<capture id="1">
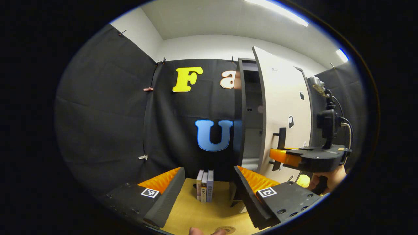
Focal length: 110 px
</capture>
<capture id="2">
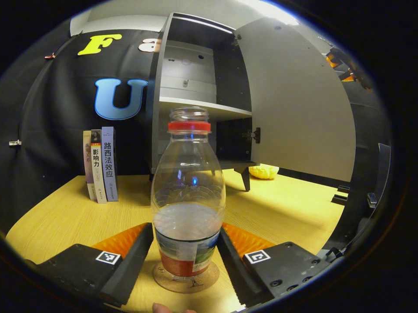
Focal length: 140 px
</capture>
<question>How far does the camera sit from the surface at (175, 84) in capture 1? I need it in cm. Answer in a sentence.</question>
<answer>Along the camera's viewing axis, the surface at (175, 84) in capture 1 is 93.1 cm out.</answer>
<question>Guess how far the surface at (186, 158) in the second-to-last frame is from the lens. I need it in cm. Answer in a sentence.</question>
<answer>The surface at (186, 158) in the second-to-last frame is at a depth of 86.1 cm.</answer>
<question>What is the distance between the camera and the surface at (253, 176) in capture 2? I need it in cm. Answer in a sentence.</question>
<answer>The photo places the surface at (253, 176) in capture 2 at a depth of 76.0 cm.</answer>
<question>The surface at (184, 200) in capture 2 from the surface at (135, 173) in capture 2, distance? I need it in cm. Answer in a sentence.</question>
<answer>The 3D distance between the surface at (184, 200) in capture 2 and the surface at (135, 173) in capture 2 comes to 72.2 cm.</answer>
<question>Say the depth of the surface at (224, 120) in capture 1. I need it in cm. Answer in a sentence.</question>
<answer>The surface at (224, 120) in capture 1 lies at roughly 85.6 cm from the camera.</answer>
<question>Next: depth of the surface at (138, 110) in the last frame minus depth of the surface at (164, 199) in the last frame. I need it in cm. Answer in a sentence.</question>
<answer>The depth of the surface at (138, 110) in the last frame exceeds that of the surface at (164, 199) in the last frame by 56.4 cm.</answer>
